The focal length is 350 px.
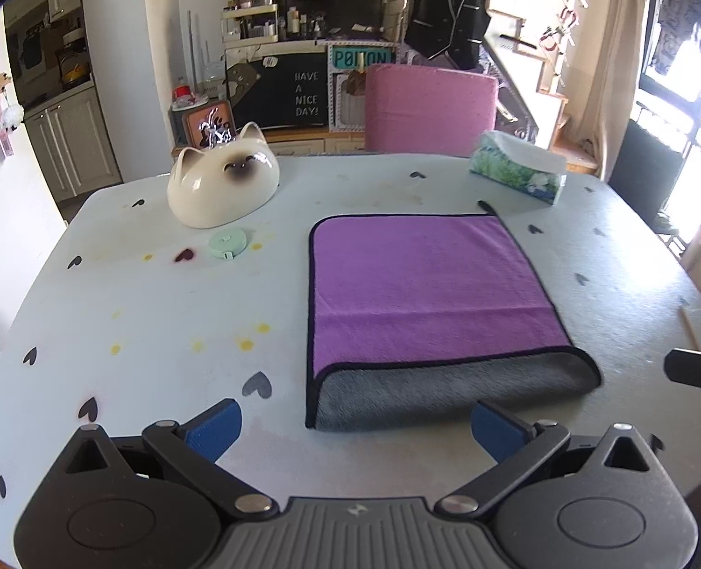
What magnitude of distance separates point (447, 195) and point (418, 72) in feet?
4.541

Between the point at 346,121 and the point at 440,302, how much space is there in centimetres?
183.4

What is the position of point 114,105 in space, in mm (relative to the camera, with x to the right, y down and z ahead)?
(-1440, -1148, 1568)

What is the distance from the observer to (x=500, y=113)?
1906mm

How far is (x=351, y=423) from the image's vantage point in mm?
262

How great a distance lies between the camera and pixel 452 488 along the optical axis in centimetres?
23.3

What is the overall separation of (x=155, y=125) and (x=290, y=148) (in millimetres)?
878

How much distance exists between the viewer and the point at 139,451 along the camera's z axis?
0.079 meters

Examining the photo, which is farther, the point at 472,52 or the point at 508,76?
the point at 508,76

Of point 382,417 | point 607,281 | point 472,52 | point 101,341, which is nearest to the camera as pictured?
point 382,417

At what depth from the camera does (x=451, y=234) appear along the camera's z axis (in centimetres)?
45.6

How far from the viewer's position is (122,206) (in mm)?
527

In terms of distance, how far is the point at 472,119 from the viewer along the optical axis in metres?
1.720

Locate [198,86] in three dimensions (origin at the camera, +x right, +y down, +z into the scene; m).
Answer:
(-1.021, -1.375, 1.931)

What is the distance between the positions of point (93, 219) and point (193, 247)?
27.6cm

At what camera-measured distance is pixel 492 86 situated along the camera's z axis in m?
1.604

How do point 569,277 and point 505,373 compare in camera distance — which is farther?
point 569,277
